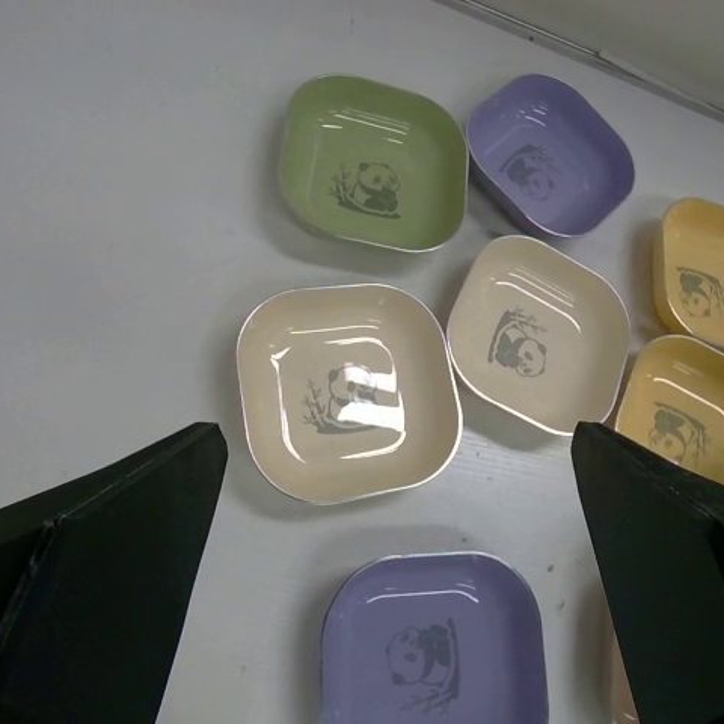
Q: tcp to the green plate near (373, 154) along the approach axis, how far
Round it.
A: 0.36 m.
Q: Lateral offset, tool tip to the green plate near (373, 154)? Round it.
A: 0.03 m left.
Q: Current distance from fingertips to the cream panda-printed plate near (352, 414)? Round it.
A: 0.27 m.
Q: What is the distance that the fingertips are from the lavender plate near (433, 637)? Round it.
A: 0.29 m.
